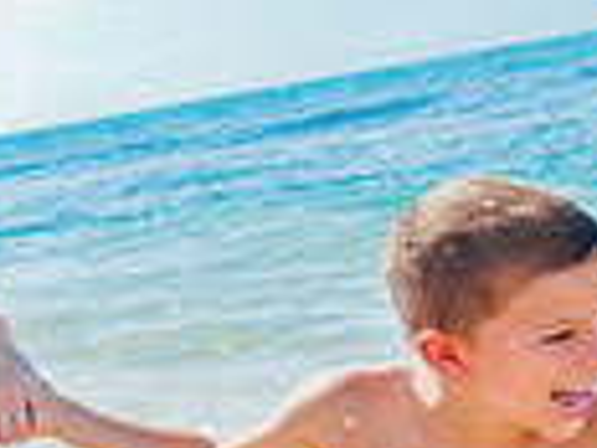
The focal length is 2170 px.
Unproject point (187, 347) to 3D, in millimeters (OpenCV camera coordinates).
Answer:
(-638, 703, 12491)

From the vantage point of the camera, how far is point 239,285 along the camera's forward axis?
15.4 metres

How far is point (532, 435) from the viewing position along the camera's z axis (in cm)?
351

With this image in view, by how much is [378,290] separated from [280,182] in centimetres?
1351

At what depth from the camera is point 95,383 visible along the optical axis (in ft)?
38.6

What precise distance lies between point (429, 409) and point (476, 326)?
1.01 ft

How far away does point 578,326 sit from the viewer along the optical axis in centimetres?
324

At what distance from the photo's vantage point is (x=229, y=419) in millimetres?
9879

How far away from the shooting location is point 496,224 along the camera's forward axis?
319 centimetres

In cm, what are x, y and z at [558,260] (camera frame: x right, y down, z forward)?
(35, 5, 318)

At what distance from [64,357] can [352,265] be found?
9.55 ft

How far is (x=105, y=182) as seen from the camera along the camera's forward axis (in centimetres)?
3530

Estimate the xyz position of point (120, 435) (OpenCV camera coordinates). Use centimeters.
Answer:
(-29, 34, 351)

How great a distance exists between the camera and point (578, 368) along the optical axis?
3.24 meters

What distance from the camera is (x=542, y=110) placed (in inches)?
1356

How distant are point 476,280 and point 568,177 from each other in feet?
63.5

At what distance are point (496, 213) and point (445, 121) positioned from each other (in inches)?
1305
